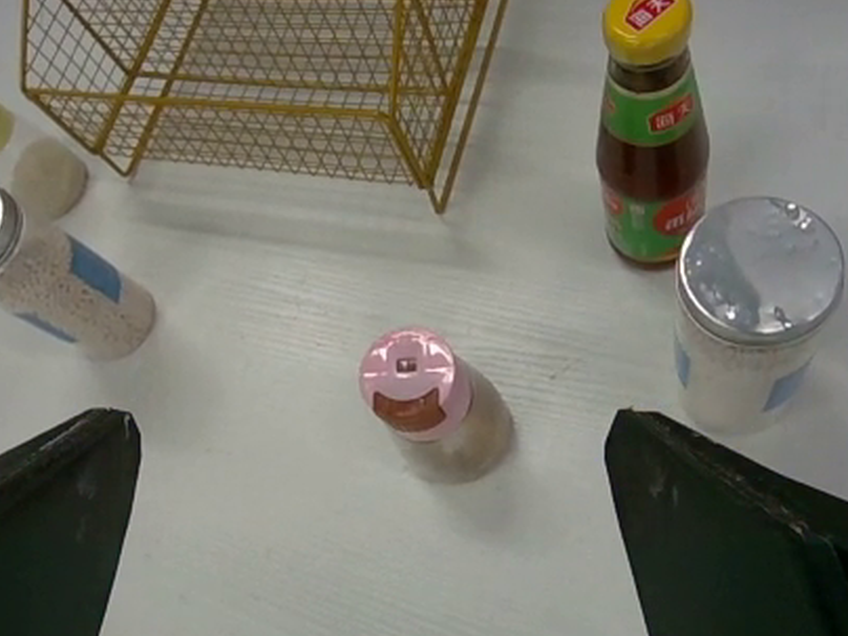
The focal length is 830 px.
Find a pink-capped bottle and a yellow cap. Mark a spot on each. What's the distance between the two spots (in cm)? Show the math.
Pink-capped bottle: at (448, 418), depth ≈ 38.0 cm
Yellow cap: at (649, 15), depth ≈ 31.1 cm
Difference across the image ≈ 17.5 cm
Depth difference = 38.0 - 31.1 = 6.9 cm
Distance = √(difference across the image² + depth difference²) = √(17.5² + 6.9²) = 18.8 cm
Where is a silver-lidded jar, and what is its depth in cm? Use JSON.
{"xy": [760, 261], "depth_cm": 30.5}
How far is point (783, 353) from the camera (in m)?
0.31
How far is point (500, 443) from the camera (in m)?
0.45
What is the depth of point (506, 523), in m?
0.44
